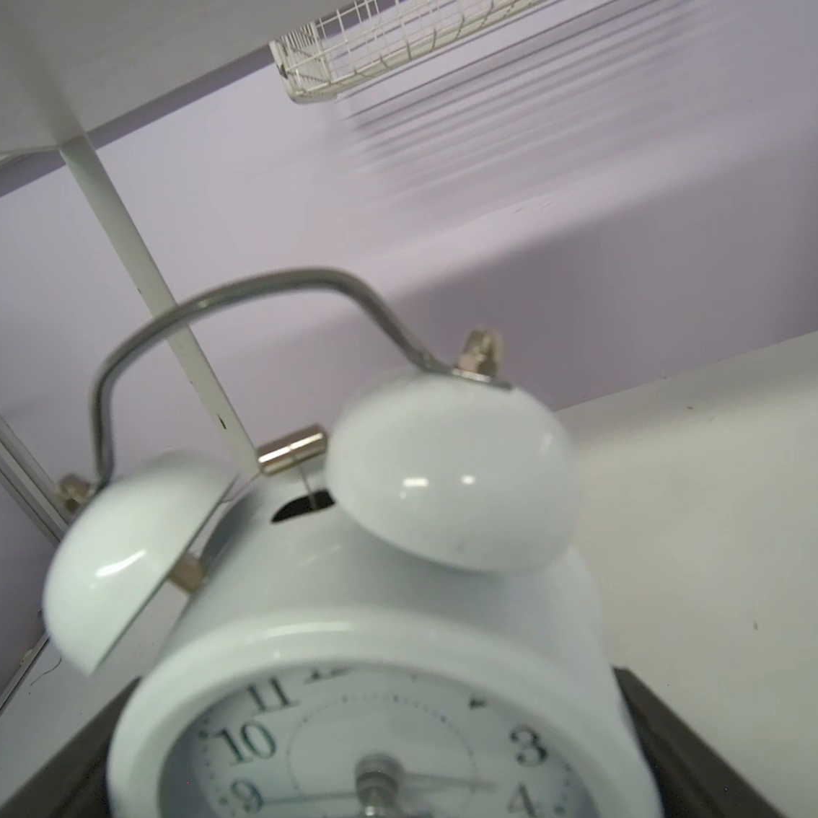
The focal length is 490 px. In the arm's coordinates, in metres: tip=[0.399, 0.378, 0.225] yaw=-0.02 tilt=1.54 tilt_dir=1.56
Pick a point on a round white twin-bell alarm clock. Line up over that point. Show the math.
Round white twin-bell alarm clock: at (260, 767)
Spot straight below the gripper: (442, 814)
Error right in the picture ≈ -0.015 m
Error up in the picture ≈ -0.016 m (measured in the arm's xy plane; from this camera angle, the point appears above the landing spot)
Picture right, in the arm's axes = (cos(yaw), sin(yaw)) = (cos(-0.02), sin(-0.02)) = (1.000, -0.020)
Picture up, in the arm's axes = (-sin(yaw), cos(yaw)) = (0.020, 1.000)
Move = error right · picture right + error up · picture up = -0.015 · (1.000, -0.020) + (-0.016) · (0.020, 1.000) = (-0.015, -0.016) m
New position = tip + move = (0.399, 0.378) + (-0.015, -0.016) = (0.384, 0.362) m
Distance to move = √((-0.015)² + (-0.016)²) = 0.022 m
Already lined up (within 0.02 m)? 0.022 ≥ 0.02, so no
